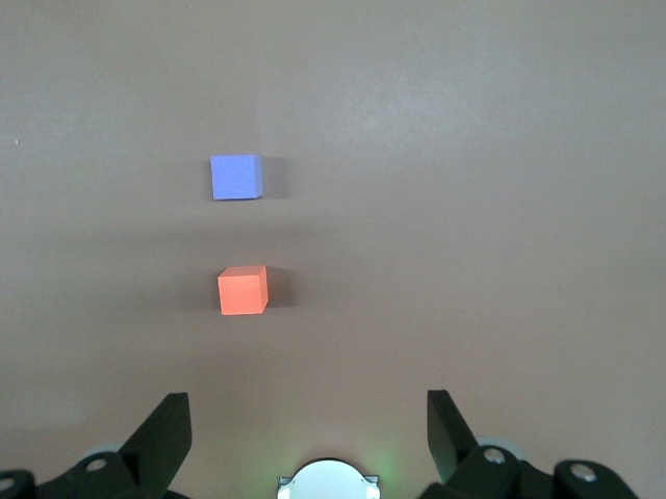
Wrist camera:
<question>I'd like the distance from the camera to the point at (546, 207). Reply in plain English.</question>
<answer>0.626 meters, roughly.</answer>
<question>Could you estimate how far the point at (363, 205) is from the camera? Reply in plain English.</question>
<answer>Its depth is about 0.627 meters.</answer>
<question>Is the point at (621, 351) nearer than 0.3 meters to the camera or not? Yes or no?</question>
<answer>no</answer>
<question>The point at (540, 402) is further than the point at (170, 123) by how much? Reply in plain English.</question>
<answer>The gap is 0.105 meters.</answer>
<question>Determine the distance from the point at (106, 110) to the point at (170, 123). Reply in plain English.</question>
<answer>Close to 0.096 meters.</answer>
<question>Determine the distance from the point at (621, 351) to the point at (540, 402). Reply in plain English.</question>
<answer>approx 0.161 meters</answer>
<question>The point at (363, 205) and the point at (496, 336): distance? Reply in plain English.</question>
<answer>roughly 0.317 meters</answer>
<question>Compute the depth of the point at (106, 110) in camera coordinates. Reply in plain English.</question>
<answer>It's roughly 0.595 meters from the lens.</answer>
